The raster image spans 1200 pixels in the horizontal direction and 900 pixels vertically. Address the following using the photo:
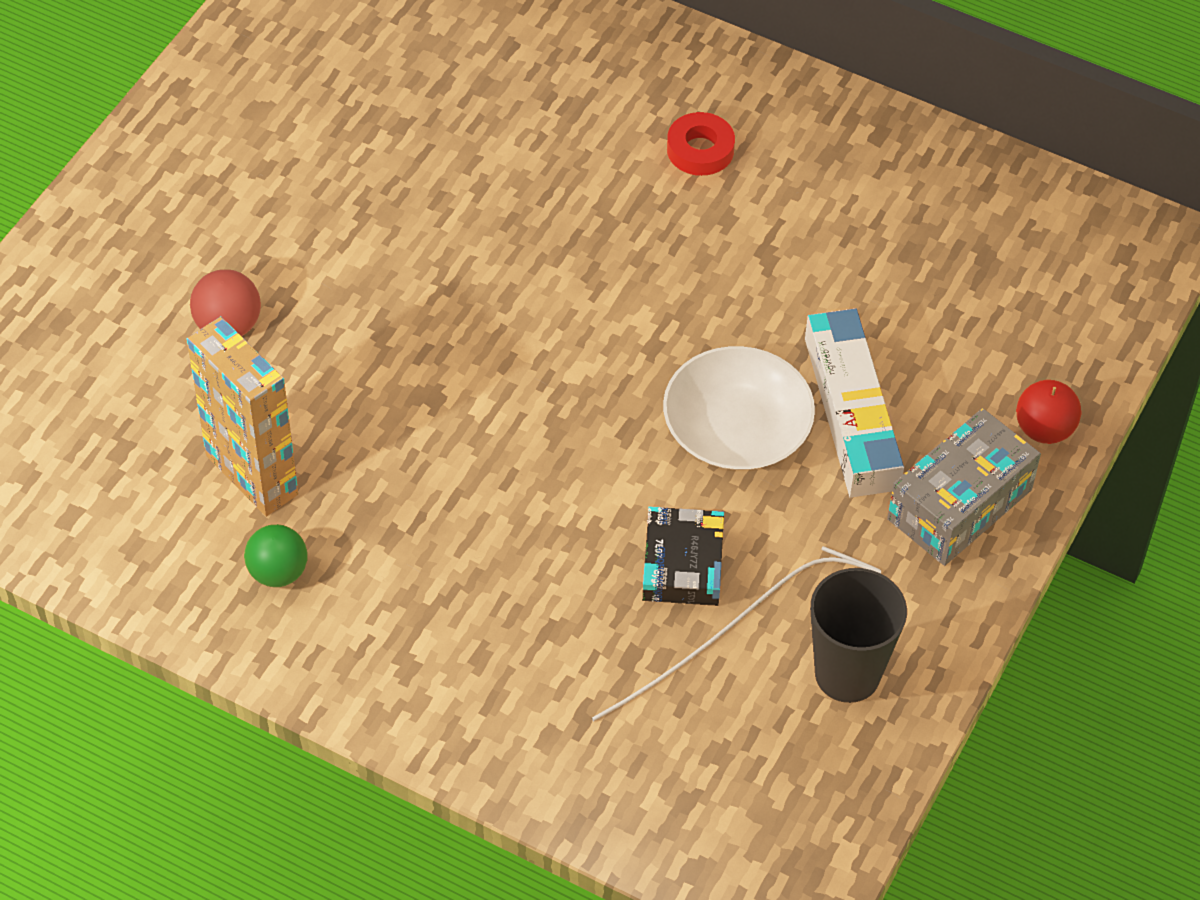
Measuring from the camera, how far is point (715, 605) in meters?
2.615

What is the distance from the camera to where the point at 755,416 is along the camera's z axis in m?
2.733

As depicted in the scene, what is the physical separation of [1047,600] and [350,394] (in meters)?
1.031

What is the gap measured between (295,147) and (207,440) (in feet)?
1.282

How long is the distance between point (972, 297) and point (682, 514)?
0.401 metres

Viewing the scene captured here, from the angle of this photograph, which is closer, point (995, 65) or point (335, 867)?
point (995, 65)

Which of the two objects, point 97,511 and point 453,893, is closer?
point 97,511

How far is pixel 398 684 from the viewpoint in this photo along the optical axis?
256.4cm

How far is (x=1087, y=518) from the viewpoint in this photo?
3.365 m

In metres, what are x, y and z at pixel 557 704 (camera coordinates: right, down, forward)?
(-0.037, 0.224, 2.555)

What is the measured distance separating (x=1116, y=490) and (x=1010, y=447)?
0.687 m

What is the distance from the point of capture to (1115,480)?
328.5cm

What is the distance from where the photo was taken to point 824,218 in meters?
2.878

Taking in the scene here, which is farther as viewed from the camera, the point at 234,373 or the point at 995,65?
the point at 995,65

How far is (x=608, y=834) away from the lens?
2.483m

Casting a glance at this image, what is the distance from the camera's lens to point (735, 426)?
272.6cm

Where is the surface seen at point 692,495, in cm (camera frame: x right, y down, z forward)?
(8.6, 4.2, 268.5)
